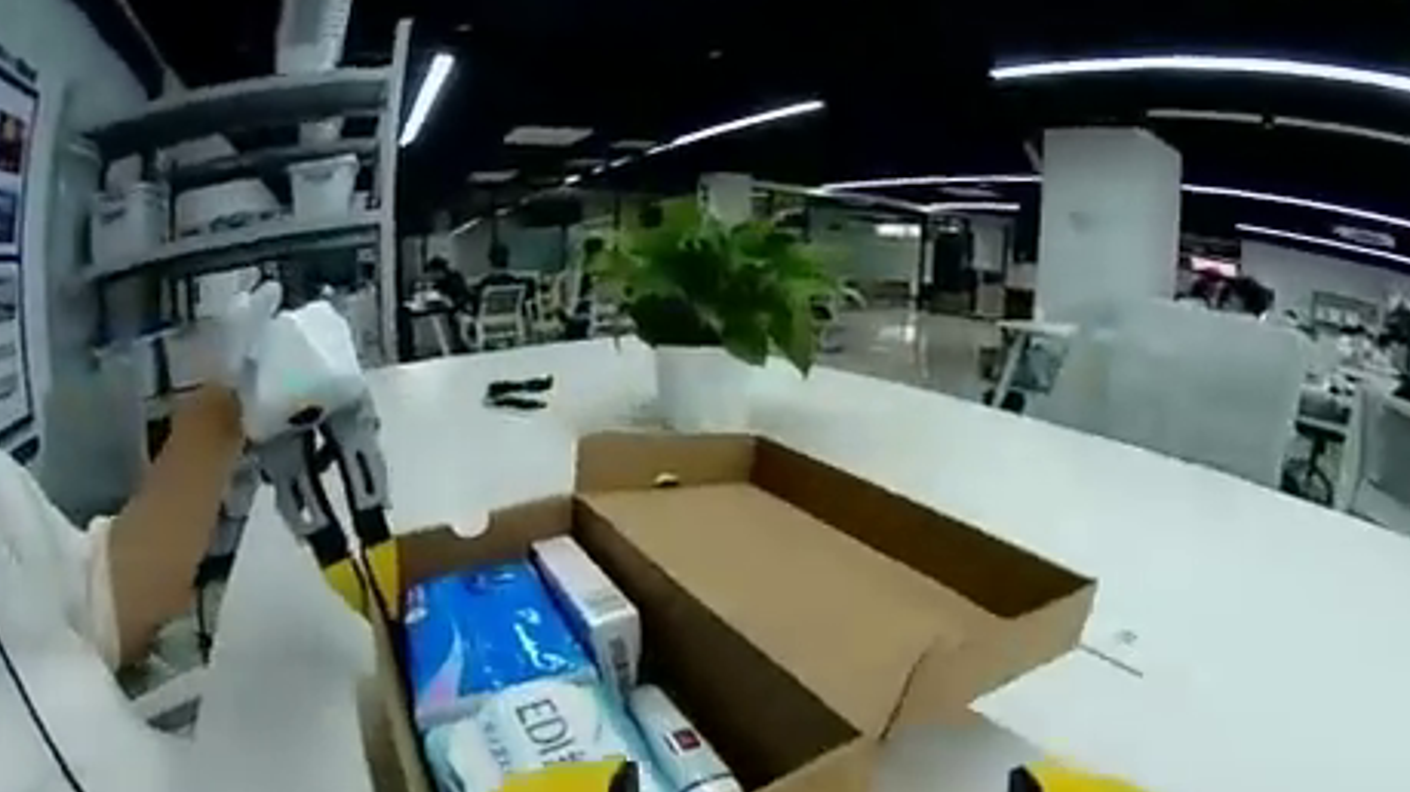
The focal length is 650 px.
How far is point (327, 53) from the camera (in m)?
1.508
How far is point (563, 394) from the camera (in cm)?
118.6
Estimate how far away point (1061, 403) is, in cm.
114.3
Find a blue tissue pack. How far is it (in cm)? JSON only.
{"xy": [486, 627], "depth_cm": 32.0}
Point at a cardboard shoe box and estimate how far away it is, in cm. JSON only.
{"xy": [821, 612], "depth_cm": 31.3}
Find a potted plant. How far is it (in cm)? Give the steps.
Position in the image: (720, 296)
Edges: (647, 343), (821, 259)
Apparent span = √((821 - 647)² + (343 - 259)²) = 193 px
Actual span ≈ 26.4 cm
Distance = focal length · actual span / apparent span = 650 · 26.4 / 193 = 88.9 cm
